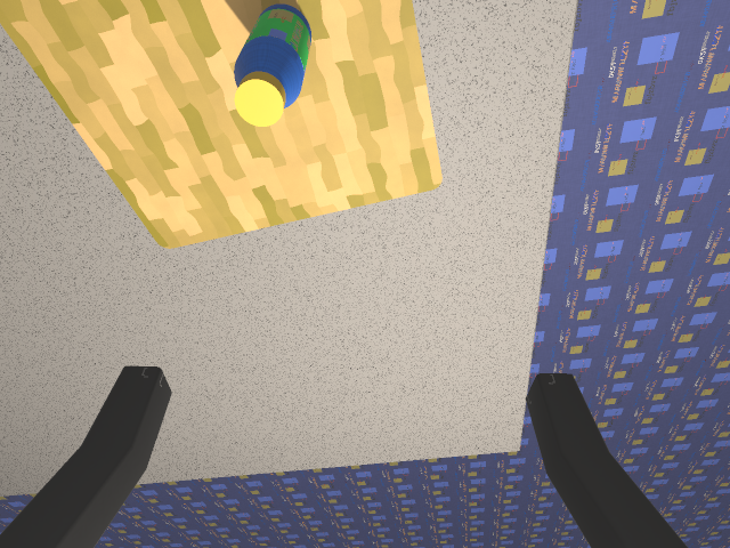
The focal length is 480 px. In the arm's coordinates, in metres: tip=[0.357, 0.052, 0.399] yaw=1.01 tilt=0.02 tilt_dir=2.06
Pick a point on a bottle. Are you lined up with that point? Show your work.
Bottle: pixel (272, 65)
Going straight down, the gripper lands at: (353, 14)
Error right in the image ~ -0.052 m
Error up in the image ~ -0.002 m
Image right, in the arm's axes = (cos(yaw), sin(yaw)) = (cos(1.01), sin(1.01)) = (0.532, 0.847)
Image up, in the arm's axes = (-sin(yaw), cos(yaw)) = (-0.847, 0.532)
Move = error right * image right + error up * image up = -0.052 * (0.532, 0.847) + (-0.002) * (-0.847, 0.532) = (-0.026, -0.045) m
Goal = tip + move = (0.357, 0.052) + (-0.026, -0.045) = (0.331, 0.007) m
Length of the move = sqrt((-0.026)**2 + (-0.045)**2) = 0.052 m
Lined up (within 0.02 m)? 0.052 >= 0.02, so no
